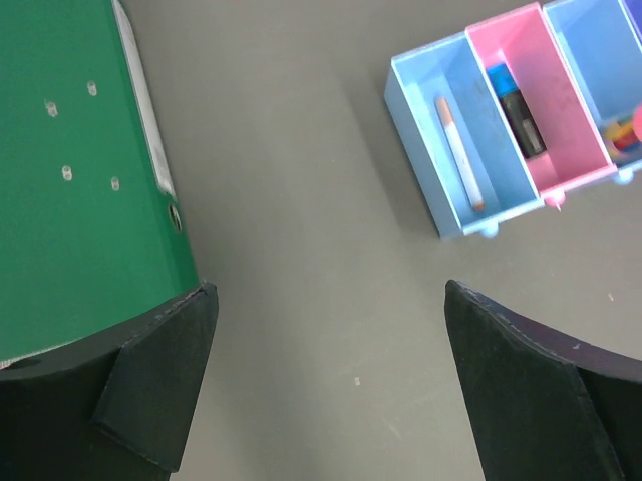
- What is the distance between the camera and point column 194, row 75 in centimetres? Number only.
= 41.2
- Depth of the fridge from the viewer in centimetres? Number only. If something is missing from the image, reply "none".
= none
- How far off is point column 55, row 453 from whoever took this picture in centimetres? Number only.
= 6.6
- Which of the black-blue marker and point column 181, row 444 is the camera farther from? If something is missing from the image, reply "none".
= black-blue marker
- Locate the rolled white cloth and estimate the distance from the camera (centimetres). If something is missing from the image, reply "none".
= none
